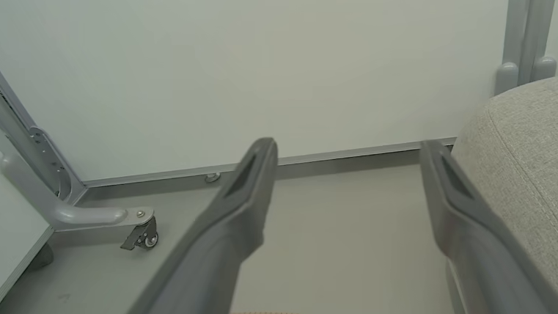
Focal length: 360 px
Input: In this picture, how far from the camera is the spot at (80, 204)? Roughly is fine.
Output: 98 centimetres.
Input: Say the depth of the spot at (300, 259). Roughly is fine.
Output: 68 centimetres from the camera.
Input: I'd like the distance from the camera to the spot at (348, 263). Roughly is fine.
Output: 65 centimetres from the camera.
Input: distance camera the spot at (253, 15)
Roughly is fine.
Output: It's about 61 centimetres away.
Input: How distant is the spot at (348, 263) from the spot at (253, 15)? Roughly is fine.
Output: About 47 centimetres, straight-line.
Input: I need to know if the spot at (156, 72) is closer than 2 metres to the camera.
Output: Yes
